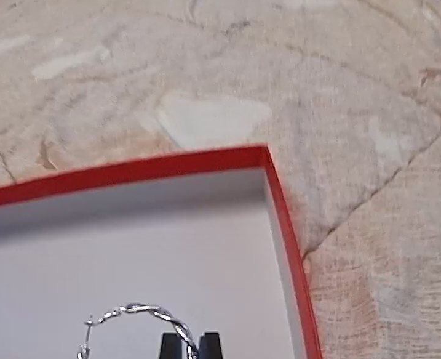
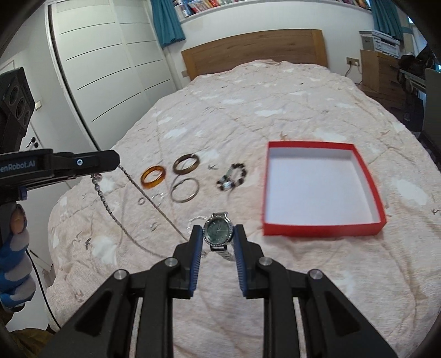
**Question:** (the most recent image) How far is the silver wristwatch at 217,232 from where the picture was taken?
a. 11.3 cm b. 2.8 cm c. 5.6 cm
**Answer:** a

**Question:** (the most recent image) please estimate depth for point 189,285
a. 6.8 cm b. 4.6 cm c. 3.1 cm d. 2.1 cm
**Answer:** a

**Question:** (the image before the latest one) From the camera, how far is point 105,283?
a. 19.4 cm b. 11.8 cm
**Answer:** a

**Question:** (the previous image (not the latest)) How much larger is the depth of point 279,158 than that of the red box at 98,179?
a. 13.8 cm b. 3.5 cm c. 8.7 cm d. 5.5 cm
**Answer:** b

